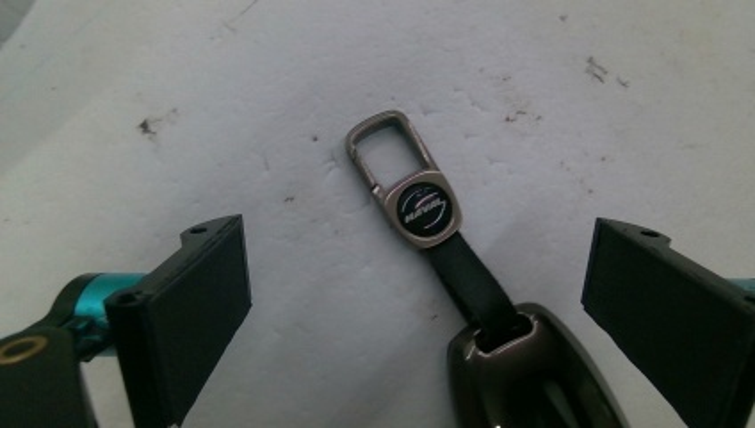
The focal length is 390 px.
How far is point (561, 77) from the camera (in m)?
0.128
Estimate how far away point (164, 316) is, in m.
0.062
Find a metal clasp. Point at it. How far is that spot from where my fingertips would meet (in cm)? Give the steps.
Where the fingertips would meet: pixel (410, 239), depth: about 11.4 cm
Metal clasp: pixel (417, 202), depth: about 11.1 cm
Ahead = object depth - fingertip depth = 11.1 - 11.4 = -0.3 cm
Right of the fingertips: about 0.2 cm
Down from the fingertips: about -1.1 cm
Distance = sqrt(ahead^2 + right^2 + down^2) = sqrt((-0.3)^2 + 0.2^2 + (-1.1)^2) = 1.2 cm
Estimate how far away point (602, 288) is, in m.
0.088
